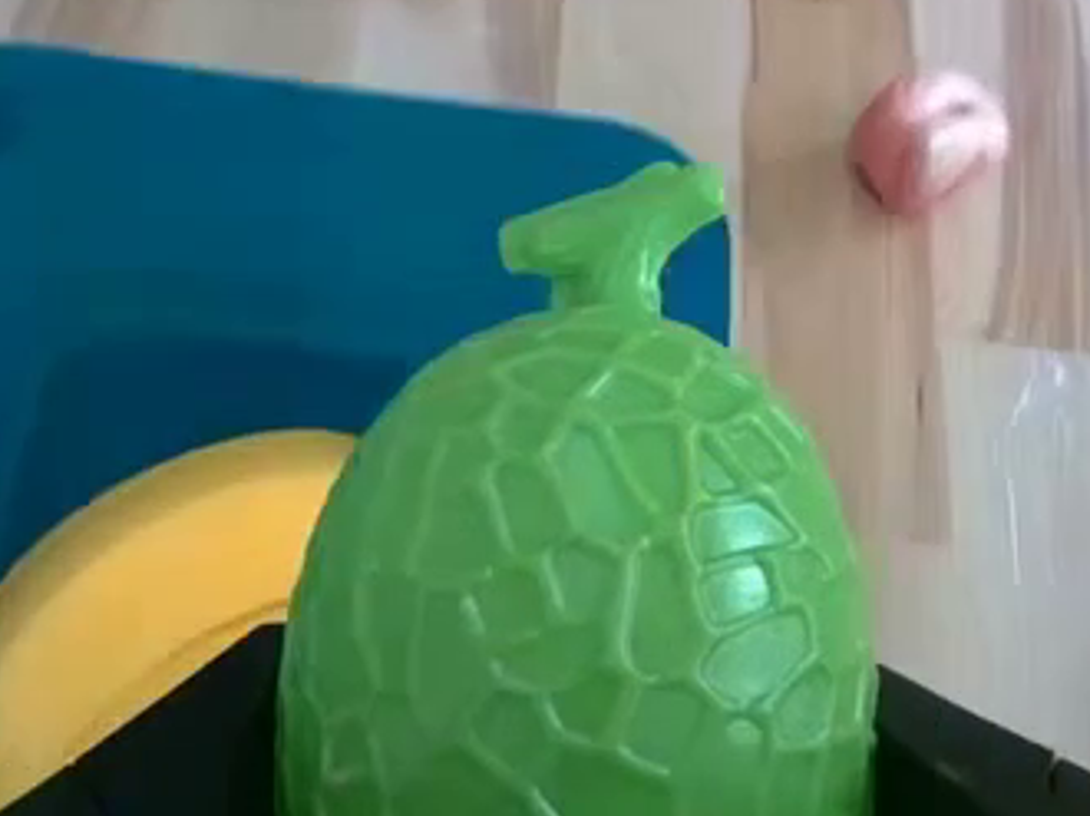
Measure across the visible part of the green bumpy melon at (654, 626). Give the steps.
Real size: about 4.5 cm
Endpoints: (292, 626), (867, 626)
Size in pixels = 867 - 292 = 575 px
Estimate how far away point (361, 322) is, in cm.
19.7
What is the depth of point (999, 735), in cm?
8.1
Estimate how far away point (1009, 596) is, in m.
0.21
